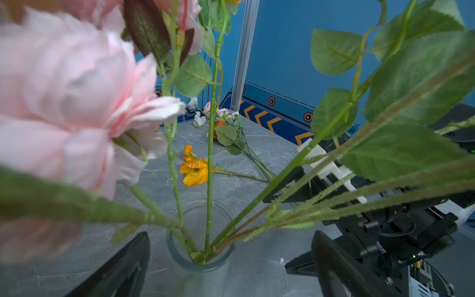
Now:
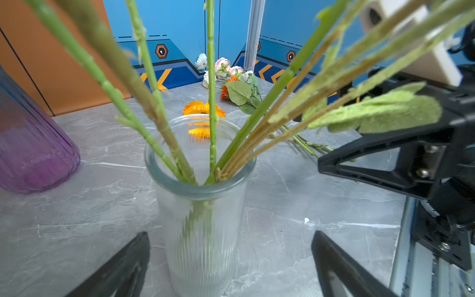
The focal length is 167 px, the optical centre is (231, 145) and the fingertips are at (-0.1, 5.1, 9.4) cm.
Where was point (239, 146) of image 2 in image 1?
[228, 234]
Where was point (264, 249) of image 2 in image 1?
[245, 290]
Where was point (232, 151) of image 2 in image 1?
[223, 236]
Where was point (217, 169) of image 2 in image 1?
[213, 246]
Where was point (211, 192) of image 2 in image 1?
[208, 270]
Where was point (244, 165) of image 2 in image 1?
[231, 244]
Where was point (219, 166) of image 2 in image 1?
[214, 245]
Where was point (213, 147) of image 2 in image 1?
[209, 222]
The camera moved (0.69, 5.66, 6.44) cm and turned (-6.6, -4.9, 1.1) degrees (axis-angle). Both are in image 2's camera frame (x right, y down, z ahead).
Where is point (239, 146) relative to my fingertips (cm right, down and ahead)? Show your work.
Same point in image 1: (228, 234)
Lens distortion: small, but non-square pixels can throw off triangulation
Estimated depth ~ 9.0 cm
Right of the camera = (x - centre x) * depth / focal length = (239 - 231) * 9.0 / 167 = 0.4 cm
Down from the camera = (y - centre y) * depth / focal length = (146 - 145) * 9.0 / 167 = 0.1 cm
From the fingertips = (right, down, depth) - fingertips = (0.4, 0.1, 9.0) - (-0.1, 5.1, 9.4) = (0.5, -5.0, -0.4) cm
Is that point where the fingertips would close? no
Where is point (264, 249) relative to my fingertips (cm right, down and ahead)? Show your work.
Same point in image 1: (245, 290)
Lens distortion: small, but non-square pixels can throw off triangulation
Estimated depth ~ 25.0 cm
Right of the camera ~ 4.9 cm
Down from the camera ~ 14.6 cm
From the fingertips = (right, down, depth) - fingertips = (4.9, 14.6, 25.0) - (-0.1, 5.1, 9.4) = (5.0, 9.5, 15.6) cm
Is that point where the fingertips would close? no
